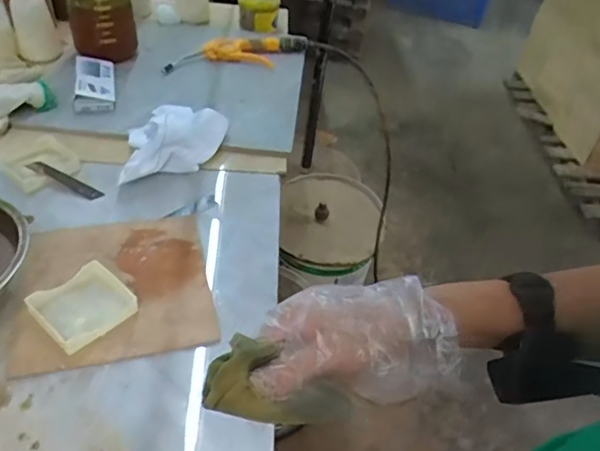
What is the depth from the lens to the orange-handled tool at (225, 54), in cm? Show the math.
Opposite edges: (161, 70), (308, 40)
True size parallel to the image plane ≈ 25.8 cm
Size in pixels = √((308 - 161)² + (70 - 40)²) = 150 px
Focal length ≈ 520 px
Depth = focal length × true size / size in pixels = 520 × 25.8 / 150 = 89.4 cm
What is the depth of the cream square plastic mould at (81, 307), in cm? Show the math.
Opposite edges: (44, 329), (122, 281)
True size parallel to the image plane ≈ 8.5 cm
Size in pixels = √((122 - 44)² + (329 - 281)²) = 92 px
Depth = focal length × true size / size in pixels = 520 × 8.5 / 92 = 48.0 cm
